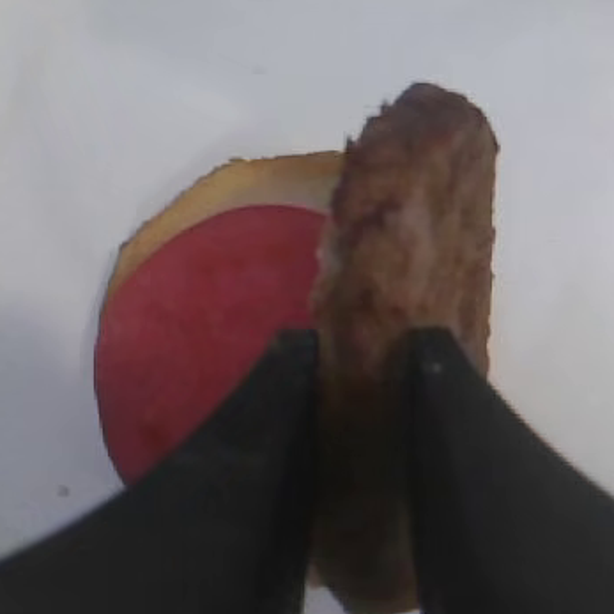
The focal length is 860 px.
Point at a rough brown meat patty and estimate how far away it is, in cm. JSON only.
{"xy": [407, 236], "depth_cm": 11.4}
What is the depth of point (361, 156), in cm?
12.1
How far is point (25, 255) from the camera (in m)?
0.23
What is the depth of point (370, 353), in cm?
11.1
